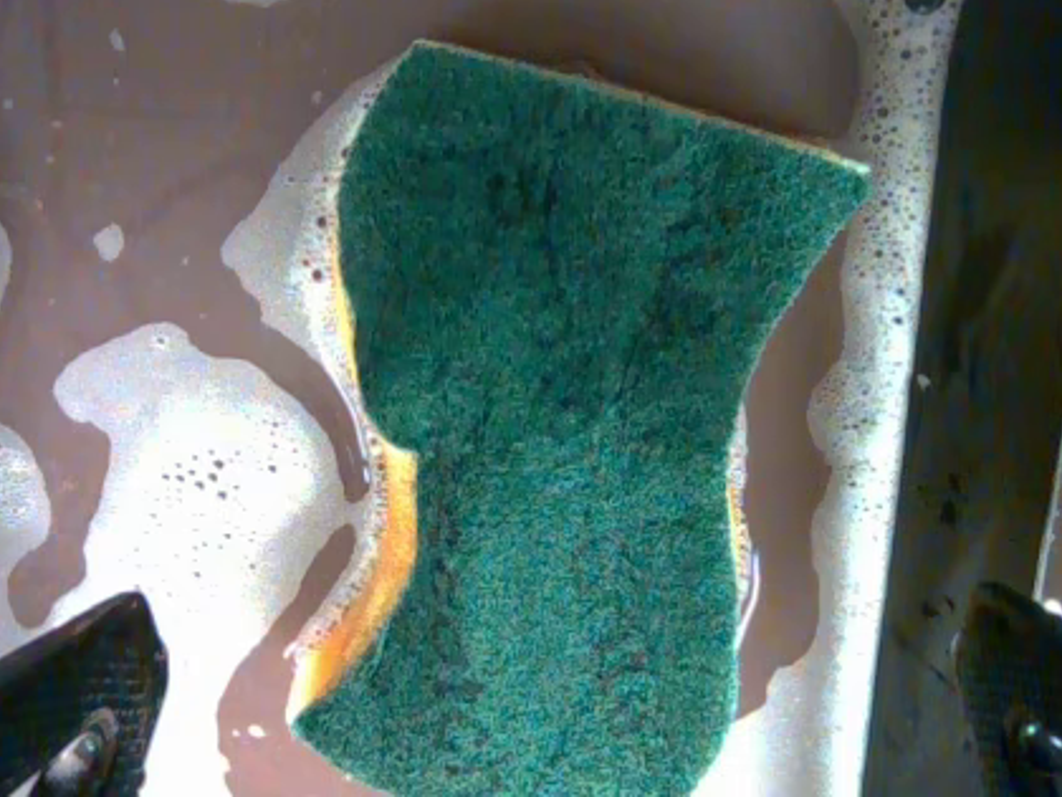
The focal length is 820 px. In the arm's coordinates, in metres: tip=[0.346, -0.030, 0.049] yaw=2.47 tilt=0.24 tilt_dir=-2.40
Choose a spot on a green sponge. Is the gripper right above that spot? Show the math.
Green sponge: pixel (565, 342)
Spot straight below the gripper: (555, 540)
Error right in the image ≈ 0.001 m
Error up in the image ≈ 0.029 m
Image right, in the arm's axes = (cos(yaw), sin(yaw)) = (cos(2.47), sin(2.47)) = (-0.783, 0.622)
Image up, in the arm's axes = (-sin(yaw), cos(yaw)) = (-0.622, -0.783)
Move = error right × image right + error up × image up = 0.001 × (-0.783, 0.622) + 0.029 × (-0.622, -0.783) = (-0.019, -0.022) m
Goal = tip + move = (0.346, -0.030) + (-0.019, -0.022) = (0.327, -0.052) m
Length of the move = √((-0.019)² + (-0.022)²) = 0.029 m
Lined up (within 0.02 m)? 0.029 ≥ 0.02, so no
